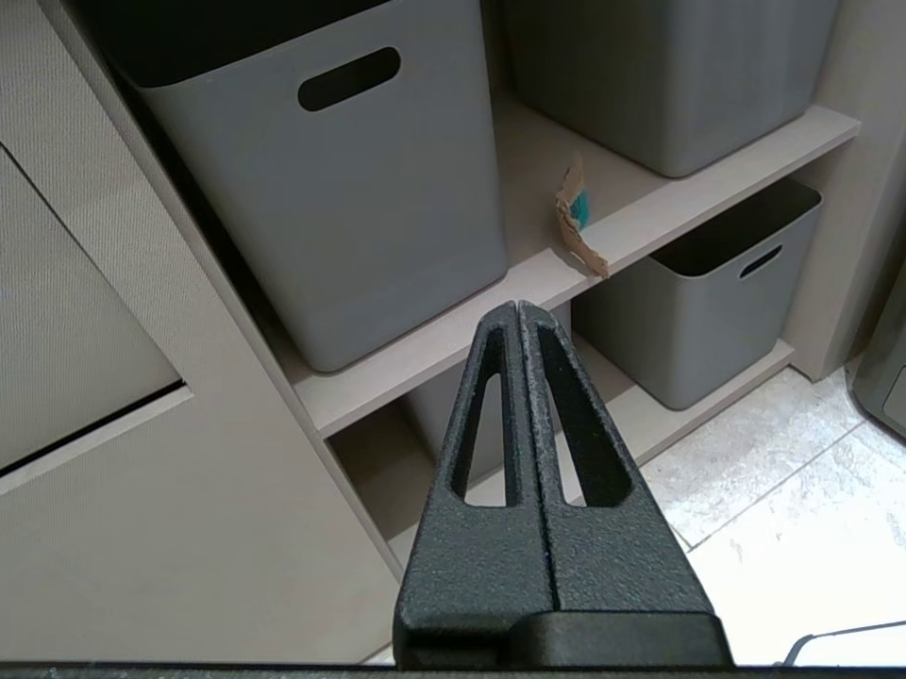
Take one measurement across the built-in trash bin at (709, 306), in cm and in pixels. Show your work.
Real span ≈ 33.4 cm
Endpoints: (615, 363), (807, 247)
Span in the image = √((807 - 615)² + (363 - 247)²) = 224 px
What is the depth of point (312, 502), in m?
0.601
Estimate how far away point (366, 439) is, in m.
1.034
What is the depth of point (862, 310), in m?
0.914
